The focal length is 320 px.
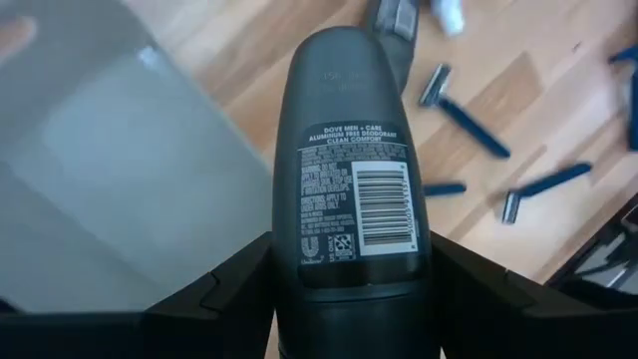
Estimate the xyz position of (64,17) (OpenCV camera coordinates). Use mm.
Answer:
(-162, -104, 201)

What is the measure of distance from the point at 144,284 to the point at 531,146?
0.376 meters

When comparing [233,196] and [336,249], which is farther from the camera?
[233,196]

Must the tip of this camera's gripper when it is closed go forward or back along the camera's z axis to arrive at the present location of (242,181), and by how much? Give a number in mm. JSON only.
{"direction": "forward", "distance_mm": 142}

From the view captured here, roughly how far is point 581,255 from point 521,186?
133 mm

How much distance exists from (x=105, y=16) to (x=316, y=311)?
0.774 ft

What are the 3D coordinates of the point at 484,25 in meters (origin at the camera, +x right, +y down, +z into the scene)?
(0.144, -0.138, 0.281)

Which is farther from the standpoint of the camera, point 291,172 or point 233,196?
point 233,196

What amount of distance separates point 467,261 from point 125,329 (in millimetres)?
73

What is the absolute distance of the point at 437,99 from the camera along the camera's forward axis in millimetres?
279

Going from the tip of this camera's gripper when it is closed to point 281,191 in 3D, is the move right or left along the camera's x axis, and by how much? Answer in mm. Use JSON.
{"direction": "left", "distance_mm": 21}

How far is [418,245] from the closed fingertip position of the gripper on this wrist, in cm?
3.4

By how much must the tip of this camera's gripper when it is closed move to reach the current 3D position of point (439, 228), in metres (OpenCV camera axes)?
(0.105, 0.026, 0.204)

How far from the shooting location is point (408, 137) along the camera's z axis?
0.301 ft

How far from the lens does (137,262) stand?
0.243 meters

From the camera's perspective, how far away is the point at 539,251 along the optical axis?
35.8cm

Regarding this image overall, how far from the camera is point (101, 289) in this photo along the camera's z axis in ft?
0.786

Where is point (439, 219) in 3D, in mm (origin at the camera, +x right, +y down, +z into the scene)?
(114, 36, 311)

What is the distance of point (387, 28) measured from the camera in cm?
22.6

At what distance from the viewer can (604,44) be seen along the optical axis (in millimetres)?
322

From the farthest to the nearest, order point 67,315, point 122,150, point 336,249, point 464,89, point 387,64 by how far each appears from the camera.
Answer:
point 464,89 > point 122,150 > point 387,64 > point 336,249 > point 67,315

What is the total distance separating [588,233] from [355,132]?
42.7cm

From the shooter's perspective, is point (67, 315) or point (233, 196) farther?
point (233, 196)

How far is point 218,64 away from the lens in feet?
0.754

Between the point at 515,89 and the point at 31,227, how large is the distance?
41.1 cm

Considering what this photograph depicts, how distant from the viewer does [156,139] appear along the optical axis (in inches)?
9.01

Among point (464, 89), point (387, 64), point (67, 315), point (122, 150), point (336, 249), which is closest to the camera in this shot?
point (67, 315)
